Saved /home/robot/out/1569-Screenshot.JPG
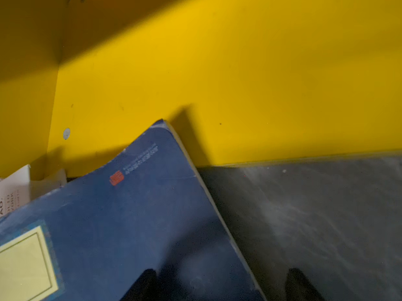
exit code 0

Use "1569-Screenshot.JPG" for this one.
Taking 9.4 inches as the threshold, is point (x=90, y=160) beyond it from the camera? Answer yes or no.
No
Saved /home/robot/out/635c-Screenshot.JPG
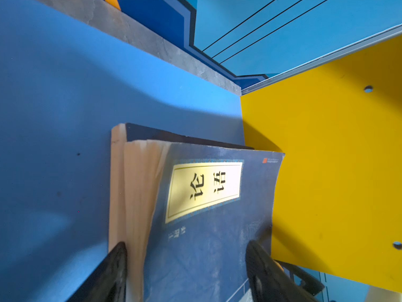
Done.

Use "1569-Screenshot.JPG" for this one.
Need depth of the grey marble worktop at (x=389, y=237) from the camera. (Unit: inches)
3.0
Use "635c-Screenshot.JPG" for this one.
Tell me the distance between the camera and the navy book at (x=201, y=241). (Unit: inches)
4.8
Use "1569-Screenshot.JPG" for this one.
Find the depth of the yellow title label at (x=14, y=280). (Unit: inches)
4.3
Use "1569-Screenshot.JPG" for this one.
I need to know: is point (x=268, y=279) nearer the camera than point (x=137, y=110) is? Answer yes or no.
Yes
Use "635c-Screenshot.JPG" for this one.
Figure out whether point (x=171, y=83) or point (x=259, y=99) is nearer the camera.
point (x=171, y=83)
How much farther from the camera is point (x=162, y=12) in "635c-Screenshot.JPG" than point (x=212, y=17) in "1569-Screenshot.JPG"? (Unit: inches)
7.5
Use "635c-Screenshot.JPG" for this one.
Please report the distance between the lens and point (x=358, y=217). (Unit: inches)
7.0
